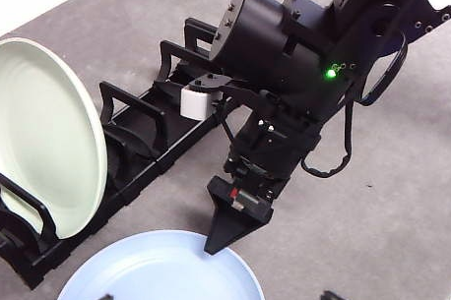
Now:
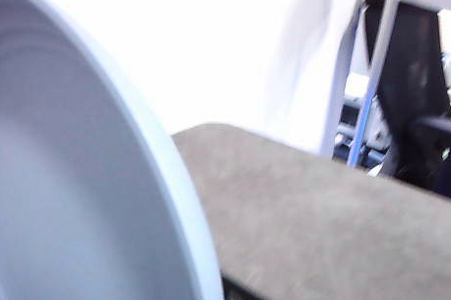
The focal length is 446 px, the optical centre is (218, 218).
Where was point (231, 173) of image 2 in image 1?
out of view
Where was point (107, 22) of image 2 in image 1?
out of view
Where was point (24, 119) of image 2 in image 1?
out of view
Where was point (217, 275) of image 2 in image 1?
moved
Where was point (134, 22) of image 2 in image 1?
out of view
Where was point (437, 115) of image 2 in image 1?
out of view
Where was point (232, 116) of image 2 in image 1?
out of view
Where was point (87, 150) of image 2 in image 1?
out of view
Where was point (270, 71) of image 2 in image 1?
out of view
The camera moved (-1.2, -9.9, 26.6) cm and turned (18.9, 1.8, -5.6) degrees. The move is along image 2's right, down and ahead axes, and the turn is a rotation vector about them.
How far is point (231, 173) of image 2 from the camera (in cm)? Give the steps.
In image 1: out of view, so can't triangulate
Estimated depth ≈ 71.9 cm
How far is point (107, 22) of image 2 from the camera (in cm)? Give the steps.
In image 1: out of view, so can't triangulate
Estimated depth ≈ 64.6 cm
